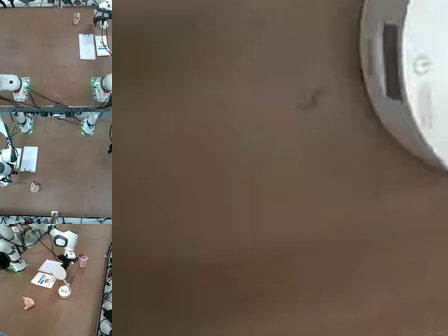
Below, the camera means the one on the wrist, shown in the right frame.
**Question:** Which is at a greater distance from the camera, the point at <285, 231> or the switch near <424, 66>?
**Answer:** the point at <285, 231>

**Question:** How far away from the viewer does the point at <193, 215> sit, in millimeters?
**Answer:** I'd say 248 millimeters.

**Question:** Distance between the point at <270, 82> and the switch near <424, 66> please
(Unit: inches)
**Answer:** Roughly 2.3 inches.

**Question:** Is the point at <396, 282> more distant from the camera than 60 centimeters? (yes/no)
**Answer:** no

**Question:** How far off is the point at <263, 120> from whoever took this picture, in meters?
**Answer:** About 0.246 meters from the camera.

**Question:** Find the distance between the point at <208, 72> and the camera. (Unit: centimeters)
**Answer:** Close to 23.5 centimeters.

